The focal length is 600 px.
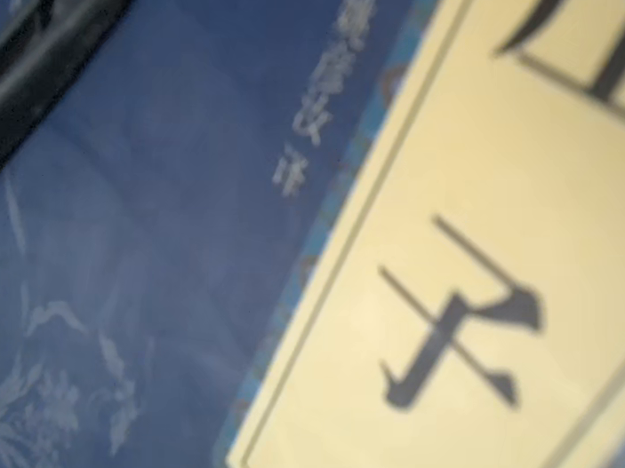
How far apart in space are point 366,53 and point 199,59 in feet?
0.081

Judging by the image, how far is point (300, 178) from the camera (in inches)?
2.52

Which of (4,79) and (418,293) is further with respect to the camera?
(4,79)

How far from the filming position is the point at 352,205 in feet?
0.197

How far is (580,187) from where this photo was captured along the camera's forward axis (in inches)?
1.85

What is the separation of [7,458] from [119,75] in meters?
0.086

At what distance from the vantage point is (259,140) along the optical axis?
0.068 m

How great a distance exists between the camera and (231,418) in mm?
73

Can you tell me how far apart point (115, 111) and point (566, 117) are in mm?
62

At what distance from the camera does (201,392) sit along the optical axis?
3.04 inches

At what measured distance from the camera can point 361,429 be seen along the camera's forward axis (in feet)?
0.197

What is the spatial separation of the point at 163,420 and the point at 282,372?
2.7 cm

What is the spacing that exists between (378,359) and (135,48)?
52 millimetres

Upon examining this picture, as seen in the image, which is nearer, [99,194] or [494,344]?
[494,344]

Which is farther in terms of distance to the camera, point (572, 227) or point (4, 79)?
point (4, 79)

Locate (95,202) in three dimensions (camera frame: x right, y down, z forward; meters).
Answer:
(-0.034, -0.005, 0.092)

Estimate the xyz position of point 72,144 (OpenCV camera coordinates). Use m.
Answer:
(-0.039, -0.013, 0.096)

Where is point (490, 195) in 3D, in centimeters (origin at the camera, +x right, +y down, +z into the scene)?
(1.5, -0.3, 5.1)

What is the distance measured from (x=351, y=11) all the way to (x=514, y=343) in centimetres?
3.3

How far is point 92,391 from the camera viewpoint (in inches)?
3.85

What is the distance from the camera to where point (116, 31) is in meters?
0.085
